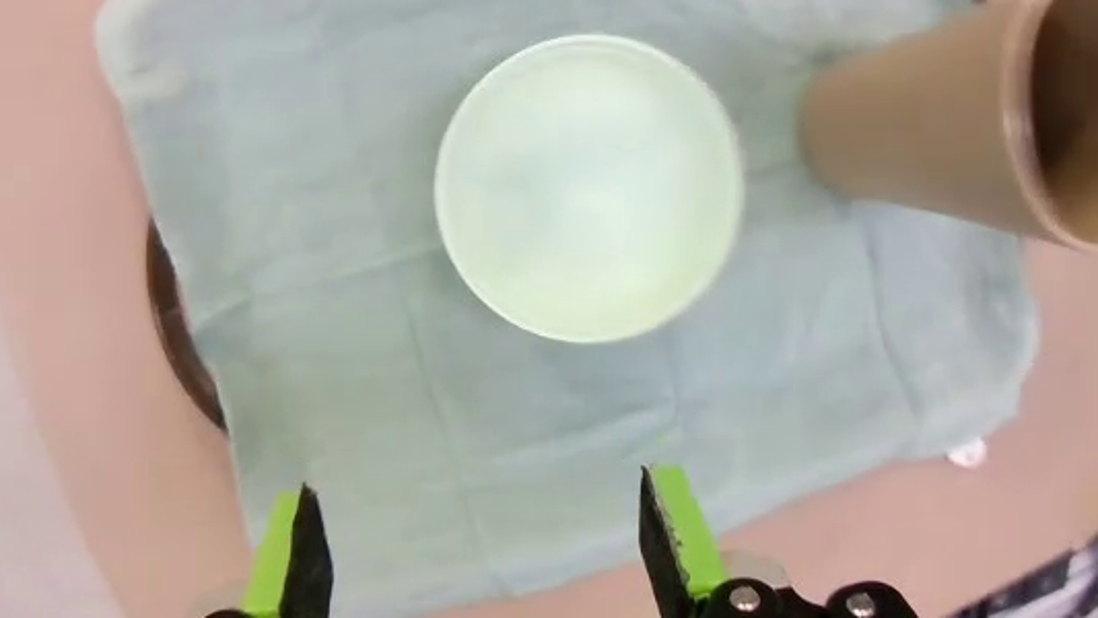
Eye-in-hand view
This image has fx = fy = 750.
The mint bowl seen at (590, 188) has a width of 117 mm.
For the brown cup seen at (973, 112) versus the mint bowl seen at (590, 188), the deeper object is the mint bowl.
